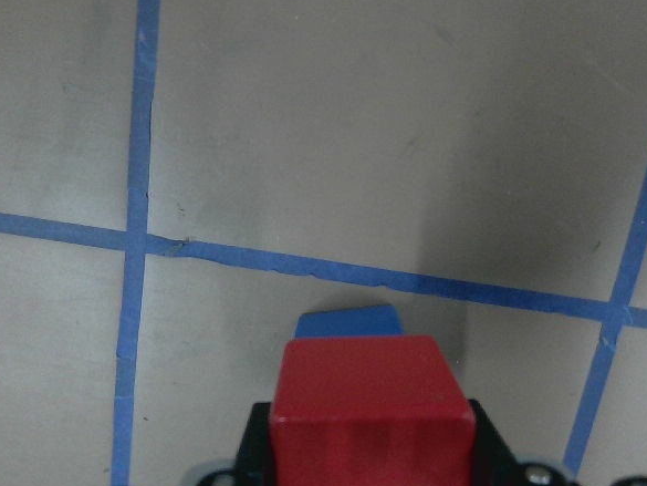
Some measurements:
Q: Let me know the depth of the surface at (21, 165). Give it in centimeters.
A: About 24.6 centimeters
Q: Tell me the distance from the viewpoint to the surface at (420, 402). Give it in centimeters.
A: About 13.4 centimeters
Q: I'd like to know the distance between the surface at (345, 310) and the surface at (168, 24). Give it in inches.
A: About 6.1 inches
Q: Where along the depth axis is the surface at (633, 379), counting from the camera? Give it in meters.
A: About 0.258 meters
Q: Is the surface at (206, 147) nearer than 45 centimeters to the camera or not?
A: Yes
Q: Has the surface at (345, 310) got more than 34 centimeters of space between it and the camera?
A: No
